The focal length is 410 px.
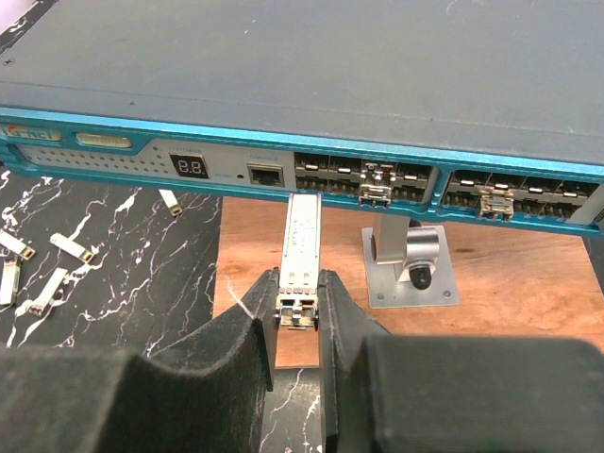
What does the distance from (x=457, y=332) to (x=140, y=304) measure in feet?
1.156

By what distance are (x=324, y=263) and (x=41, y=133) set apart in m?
0.330

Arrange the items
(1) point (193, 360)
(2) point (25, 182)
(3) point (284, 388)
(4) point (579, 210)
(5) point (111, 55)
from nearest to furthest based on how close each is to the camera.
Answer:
(1) point (193, 360) → (4) point (579, 210) → (5) point (111, 55) → (3) point (284, 388) → (2) point (25, 182)

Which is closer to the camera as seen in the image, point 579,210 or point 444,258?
point 579,210

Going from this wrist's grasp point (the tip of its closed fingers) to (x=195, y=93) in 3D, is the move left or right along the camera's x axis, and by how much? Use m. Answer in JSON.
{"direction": "left", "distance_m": 0.045}

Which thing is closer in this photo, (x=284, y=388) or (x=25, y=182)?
(x=284, y=388)

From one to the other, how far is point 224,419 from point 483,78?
0.180 metres

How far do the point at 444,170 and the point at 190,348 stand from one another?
0.403ft

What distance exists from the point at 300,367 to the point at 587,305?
327mm

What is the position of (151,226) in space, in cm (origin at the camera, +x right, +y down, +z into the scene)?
(-18.7, -0.1, 51.8)

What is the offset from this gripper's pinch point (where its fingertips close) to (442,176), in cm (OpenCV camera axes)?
(5.8, -3.9, 1.5)

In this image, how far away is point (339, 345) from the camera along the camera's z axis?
0.256 ft

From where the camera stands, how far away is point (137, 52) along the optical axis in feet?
0.659

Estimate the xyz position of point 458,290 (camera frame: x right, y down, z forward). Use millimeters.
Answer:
(176, 72, 452)

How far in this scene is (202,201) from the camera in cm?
53.4

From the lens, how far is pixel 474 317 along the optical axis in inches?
17.24

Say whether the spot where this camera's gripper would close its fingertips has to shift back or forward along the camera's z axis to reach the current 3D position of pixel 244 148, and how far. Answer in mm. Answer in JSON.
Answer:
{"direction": "forward", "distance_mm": 24}

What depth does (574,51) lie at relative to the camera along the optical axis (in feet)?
0.625

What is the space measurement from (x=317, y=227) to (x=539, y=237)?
17.18 inches

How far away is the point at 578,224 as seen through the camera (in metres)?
0.176

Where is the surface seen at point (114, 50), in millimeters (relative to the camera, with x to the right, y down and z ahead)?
(-91, -85, 202)

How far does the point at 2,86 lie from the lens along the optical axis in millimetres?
189

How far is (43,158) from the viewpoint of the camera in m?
0.204

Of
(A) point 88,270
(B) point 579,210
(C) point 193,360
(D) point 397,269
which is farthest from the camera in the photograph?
(A) point 88,270

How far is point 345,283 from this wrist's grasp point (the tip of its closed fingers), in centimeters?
31.8

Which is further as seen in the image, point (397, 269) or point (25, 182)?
point (25, 182)

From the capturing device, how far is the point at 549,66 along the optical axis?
7.25 inches
